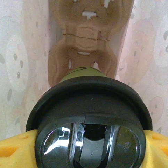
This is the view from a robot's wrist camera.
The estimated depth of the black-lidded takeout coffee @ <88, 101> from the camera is 75 mm.
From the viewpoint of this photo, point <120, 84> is 83 mm away.
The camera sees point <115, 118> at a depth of 66 mm.
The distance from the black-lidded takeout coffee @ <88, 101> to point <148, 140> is 40 mm.
